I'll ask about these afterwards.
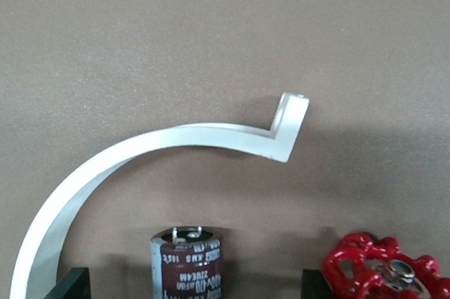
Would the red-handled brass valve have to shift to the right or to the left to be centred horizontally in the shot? left
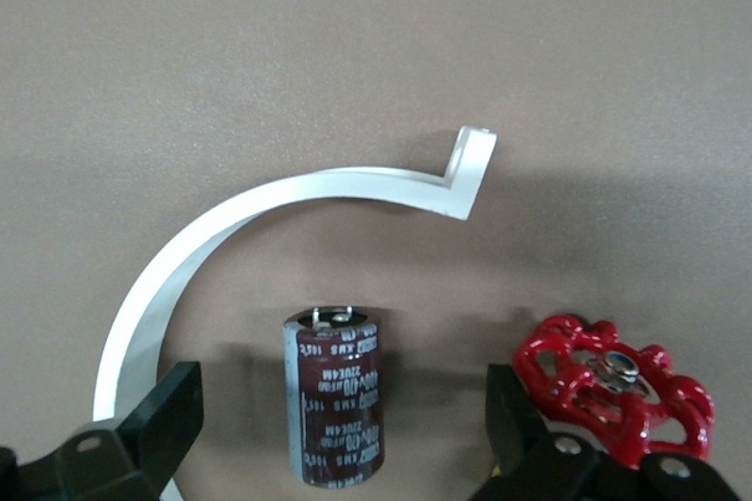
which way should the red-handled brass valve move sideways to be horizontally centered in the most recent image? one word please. left
